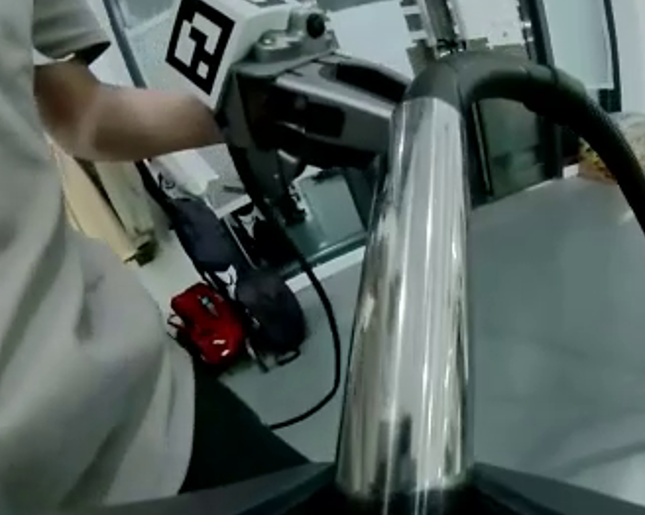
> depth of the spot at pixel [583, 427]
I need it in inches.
roughly 20.9 inches
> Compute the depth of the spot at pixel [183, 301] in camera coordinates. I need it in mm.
roughly 1407 millimeters
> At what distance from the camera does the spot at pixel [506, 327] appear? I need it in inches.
roughly 39.1 inches
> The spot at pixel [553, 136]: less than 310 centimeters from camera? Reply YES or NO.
YES
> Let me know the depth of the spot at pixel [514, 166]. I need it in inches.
roughly 78.7 inches
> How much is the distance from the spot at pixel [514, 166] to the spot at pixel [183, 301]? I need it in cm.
roughly 237.1 centimeters
